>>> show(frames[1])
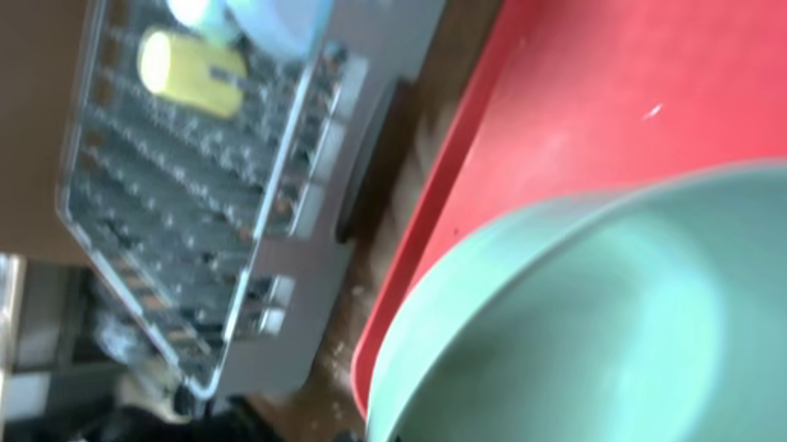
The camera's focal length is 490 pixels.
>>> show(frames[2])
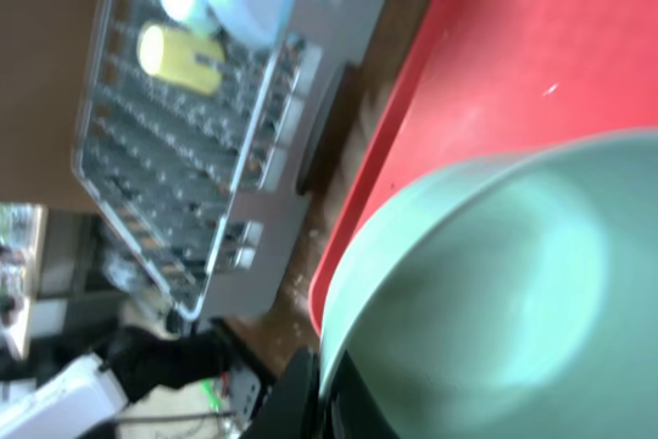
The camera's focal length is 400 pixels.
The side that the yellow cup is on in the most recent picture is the left.
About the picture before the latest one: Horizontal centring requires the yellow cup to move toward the right.
